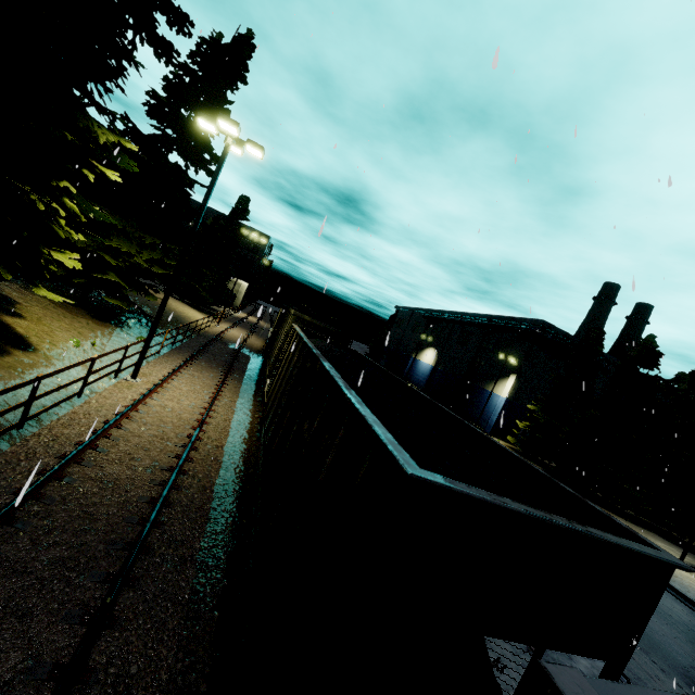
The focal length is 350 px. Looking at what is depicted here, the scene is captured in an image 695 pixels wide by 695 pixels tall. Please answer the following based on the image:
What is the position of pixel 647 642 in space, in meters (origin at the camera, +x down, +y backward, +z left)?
(9.45, -11.13, -9.62)

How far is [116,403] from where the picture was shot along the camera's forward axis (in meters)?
10.9

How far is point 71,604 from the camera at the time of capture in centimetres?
484

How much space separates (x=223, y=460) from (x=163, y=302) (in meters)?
6.58

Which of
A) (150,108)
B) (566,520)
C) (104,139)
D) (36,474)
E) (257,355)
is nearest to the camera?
(566,520)

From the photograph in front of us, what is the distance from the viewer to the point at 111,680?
4215 mm

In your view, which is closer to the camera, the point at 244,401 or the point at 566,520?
the point at 566,520

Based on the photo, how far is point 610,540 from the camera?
9.45 feet

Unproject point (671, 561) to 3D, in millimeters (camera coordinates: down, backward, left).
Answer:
(1890, -3062, -2857)

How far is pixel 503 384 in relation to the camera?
151 feet

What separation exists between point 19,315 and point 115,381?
13.0 feet

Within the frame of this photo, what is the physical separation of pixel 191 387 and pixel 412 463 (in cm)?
1448

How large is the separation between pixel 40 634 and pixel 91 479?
3.41 m

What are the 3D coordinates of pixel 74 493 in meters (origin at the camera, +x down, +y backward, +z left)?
(2.83, -6.74, 5.30)

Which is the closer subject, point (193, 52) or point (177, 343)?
point (193, 52)

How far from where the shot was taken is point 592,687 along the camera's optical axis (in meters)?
1.43

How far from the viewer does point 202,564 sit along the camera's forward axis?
6.54 m

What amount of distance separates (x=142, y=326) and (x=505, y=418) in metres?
42.3

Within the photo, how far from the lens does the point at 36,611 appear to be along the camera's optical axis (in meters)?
4.58

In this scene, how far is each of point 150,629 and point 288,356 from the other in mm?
7681

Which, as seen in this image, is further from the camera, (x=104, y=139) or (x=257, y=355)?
(x=257, y=355)

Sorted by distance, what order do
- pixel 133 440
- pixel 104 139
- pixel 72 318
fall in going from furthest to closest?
1. pixel 72 318
2. pixel 104 139
3. pixel 133 440

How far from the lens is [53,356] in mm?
11336
